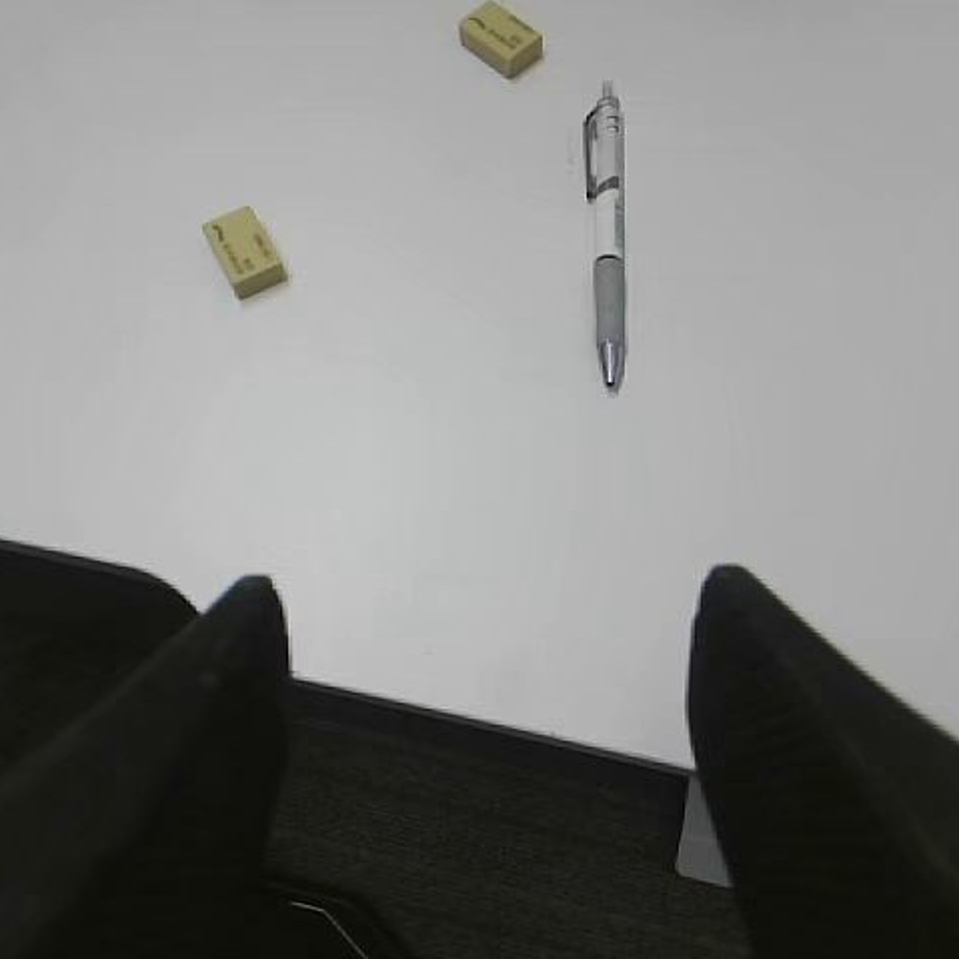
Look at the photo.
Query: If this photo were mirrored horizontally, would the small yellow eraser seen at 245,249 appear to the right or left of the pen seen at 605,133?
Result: Right.
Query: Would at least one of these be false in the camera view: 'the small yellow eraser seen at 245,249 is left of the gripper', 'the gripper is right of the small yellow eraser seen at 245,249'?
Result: No.
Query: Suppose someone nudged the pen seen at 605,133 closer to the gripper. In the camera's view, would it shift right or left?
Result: Left.
